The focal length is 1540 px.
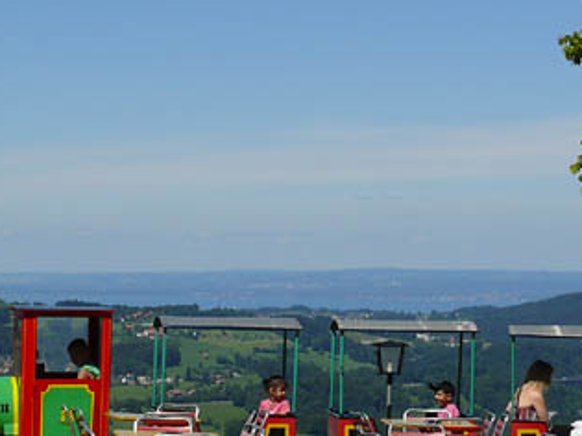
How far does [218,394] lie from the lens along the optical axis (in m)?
30.9

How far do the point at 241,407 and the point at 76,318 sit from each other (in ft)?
28.9

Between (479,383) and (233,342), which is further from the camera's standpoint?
(233,342)

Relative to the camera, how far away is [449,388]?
1818 centimetres

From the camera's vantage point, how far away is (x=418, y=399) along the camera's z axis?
29.2 m

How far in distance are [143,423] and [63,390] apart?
2356 millimetres

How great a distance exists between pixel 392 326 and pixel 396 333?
0.55 feet

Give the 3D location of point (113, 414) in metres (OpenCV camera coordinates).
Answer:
(-2.01, 2.23, 17.37)

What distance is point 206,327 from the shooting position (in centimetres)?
1962

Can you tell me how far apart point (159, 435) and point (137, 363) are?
12.5m

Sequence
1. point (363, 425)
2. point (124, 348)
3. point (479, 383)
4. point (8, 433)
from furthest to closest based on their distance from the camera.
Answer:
point (479, 383)
point (124, 348)
point (8, 433)
point (363, 425)

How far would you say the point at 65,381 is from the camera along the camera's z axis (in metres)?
18.6

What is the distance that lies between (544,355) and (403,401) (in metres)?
3.00

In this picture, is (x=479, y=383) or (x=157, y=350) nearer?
(x=157, y=350)

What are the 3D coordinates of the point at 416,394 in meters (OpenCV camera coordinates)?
(2.77, 3.89, 33.81)

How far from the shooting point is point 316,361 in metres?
57.1

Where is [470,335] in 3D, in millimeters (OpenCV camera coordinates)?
(2256, 1477, 19336)

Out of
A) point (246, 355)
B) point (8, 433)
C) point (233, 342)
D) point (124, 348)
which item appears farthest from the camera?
point (246, 355)

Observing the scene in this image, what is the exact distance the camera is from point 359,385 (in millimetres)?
24766

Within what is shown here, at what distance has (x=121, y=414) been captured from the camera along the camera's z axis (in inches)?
677

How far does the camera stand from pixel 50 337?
18817 mm

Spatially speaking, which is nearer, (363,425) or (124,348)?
(363,425)

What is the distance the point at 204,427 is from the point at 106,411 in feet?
6.27
